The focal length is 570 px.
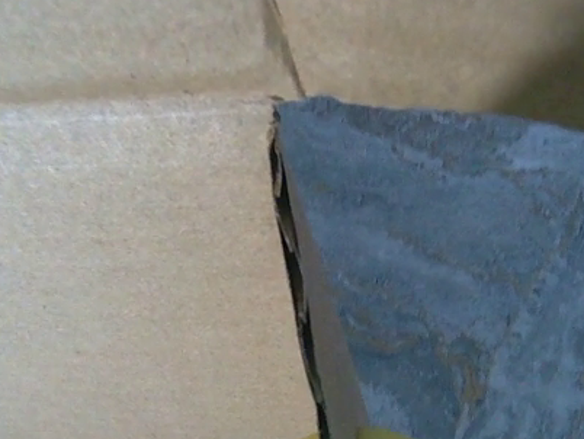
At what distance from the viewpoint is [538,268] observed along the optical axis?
9.70 inches

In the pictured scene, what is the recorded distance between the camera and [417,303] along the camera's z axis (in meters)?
0.26

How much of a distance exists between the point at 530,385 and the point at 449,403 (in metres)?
0.04

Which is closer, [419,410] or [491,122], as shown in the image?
[419,410]

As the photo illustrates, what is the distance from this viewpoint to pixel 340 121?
1.041ft

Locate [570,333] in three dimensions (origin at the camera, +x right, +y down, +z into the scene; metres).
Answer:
(0.118, 0.049, 0.229)

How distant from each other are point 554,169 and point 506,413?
0.12 m

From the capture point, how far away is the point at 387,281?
0.27 m

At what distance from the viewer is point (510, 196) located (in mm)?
266

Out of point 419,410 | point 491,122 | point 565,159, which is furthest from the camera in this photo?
point 491,122

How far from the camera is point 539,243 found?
0.25 meters

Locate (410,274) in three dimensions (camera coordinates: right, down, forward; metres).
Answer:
(0.056, 0.026, 0.264)

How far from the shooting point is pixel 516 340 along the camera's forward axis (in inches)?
9.25

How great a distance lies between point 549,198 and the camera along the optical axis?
0.26m

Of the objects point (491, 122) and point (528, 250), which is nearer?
point (528, 250)

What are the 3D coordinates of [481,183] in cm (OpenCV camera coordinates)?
(9.4, -1.8, 27.4)

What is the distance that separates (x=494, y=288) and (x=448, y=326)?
0.03 metres

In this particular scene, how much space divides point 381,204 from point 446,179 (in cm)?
3.5

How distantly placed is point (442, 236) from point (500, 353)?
0.06m

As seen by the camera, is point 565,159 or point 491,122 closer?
point 565,159

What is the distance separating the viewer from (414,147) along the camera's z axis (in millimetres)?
295

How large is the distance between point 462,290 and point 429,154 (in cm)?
7.6

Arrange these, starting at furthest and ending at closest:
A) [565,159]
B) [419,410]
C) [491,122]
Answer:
1. [491,122]
2. [565,159]
3. [419,410]
